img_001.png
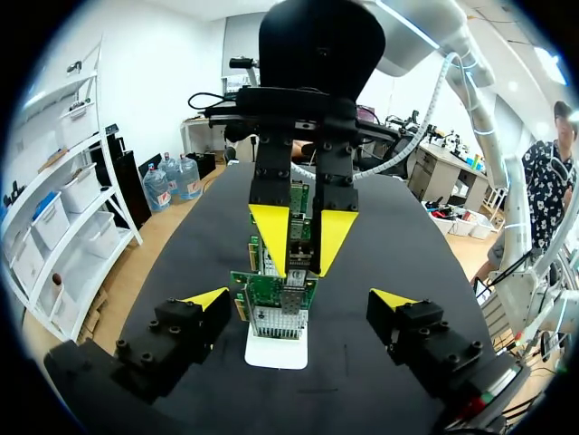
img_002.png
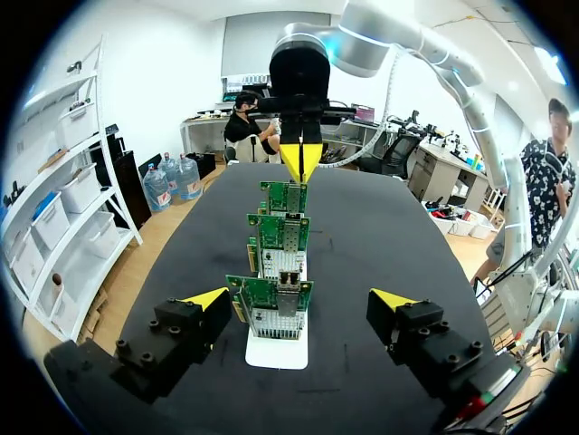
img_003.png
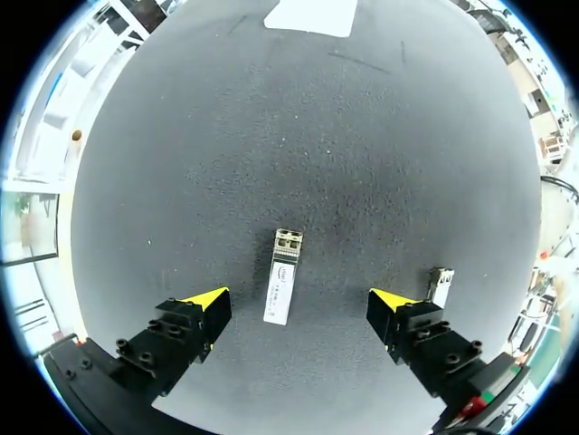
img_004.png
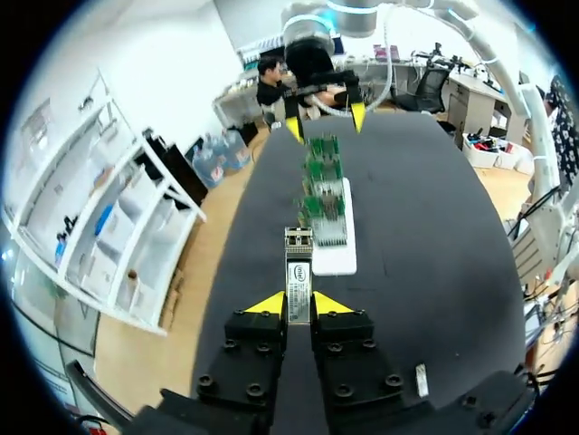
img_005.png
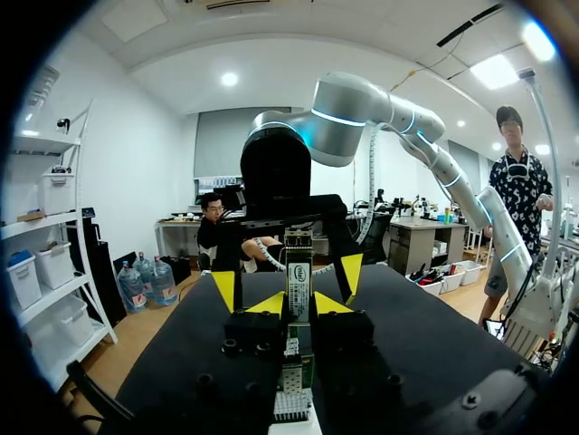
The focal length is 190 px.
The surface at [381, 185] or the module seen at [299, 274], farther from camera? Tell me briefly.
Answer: The surface at [381, 185] is the more distant one.
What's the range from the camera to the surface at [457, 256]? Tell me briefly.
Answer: The camera is 1807 mm from the surface at [457, 256].
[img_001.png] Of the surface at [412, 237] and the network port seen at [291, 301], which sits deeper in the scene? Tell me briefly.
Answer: Looks like the surface at [412, 237].
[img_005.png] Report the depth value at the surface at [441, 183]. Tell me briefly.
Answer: The camera is 524 mm from the surface at [441, 183].
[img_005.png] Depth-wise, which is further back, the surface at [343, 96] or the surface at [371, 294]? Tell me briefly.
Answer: The surface at [371, 294] is the farther one.
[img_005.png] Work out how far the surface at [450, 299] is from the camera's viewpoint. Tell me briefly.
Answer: It's 1406 mm away.
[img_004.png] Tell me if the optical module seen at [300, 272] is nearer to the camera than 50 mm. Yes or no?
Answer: no
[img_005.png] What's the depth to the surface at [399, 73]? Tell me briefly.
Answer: It's about 1442 mm away.
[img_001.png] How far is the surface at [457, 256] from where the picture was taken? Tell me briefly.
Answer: It's 1382 mm away.
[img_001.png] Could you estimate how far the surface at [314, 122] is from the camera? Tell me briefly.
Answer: Roughly 117 mm from the viewpoint.
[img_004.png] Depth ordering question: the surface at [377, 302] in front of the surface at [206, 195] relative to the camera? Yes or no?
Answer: yes
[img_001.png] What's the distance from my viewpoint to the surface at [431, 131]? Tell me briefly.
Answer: About 1565 mm from the camera.
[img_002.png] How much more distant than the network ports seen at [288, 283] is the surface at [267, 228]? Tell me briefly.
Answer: Something like 75 mm.
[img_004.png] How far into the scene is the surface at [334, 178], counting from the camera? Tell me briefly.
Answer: About 301 mm from the camera.
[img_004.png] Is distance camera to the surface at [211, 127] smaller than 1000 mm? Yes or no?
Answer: no
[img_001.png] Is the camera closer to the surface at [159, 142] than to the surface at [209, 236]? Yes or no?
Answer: no
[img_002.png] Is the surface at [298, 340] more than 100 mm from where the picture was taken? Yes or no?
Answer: yes
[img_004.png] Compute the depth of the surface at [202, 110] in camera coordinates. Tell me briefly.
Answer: Maybe 2051 mm.
